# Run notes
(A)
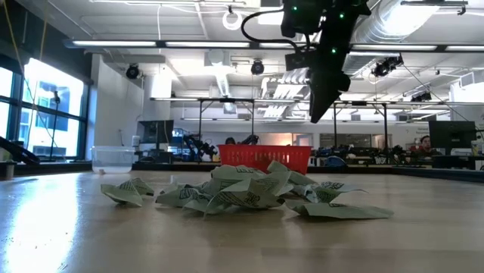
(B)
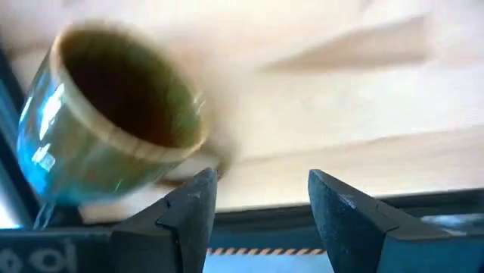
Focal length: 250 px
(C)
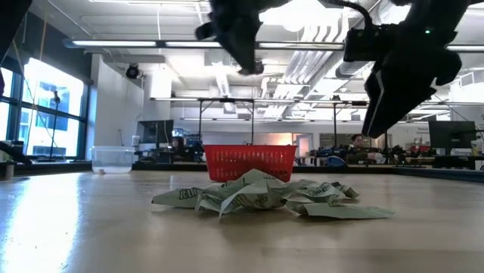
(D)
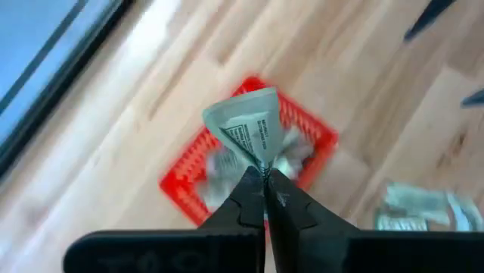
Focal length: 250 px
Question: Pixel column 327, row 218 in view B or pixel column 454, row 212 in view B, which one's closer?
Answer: pixel column 327, row 218 in view B

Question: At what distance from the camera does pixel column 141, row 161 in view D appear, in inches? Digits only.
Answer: 12.5

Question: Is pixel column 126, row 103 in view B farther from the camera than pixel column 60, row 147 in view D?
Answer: no

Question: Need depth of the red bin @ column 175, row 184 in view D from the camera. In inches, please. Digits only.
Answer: 9.8

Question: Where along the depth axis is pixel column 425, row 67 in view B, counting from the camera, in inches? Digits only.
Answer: 6.6

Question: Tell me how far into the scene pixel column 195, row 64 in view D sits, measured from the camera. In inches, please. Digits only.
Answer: 12.9

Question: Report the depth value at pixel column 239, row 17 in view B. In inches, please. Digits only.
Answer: 7.1

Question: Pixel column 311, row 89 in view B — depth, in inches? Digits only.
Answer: 7.4

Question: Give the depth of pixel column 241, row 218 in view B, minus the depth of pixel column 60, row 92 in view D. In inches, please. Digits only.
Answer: -4.7

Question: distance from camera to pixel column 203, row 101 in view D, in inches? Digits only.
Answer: 12.4

